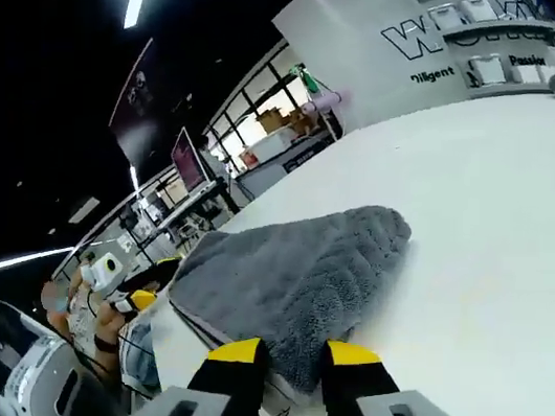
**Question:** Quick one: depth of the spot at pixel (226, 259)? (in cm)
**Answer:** ~30.2 centimetres.

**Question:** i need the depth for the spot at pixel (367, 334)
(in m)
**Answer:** ~0.125 metres.

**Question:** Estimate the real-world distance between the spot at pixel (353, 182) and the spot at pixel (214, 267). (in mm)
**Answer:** ~291 millimetres.

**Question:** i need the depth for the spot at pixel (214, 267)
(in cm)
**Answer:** ~30.8 centimetres.

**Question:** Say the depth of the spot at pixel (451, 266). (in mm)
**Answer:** ~127 millimetres.

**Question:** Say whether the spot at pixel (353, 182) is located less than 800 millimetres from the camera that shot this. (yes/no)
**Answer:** Yes.

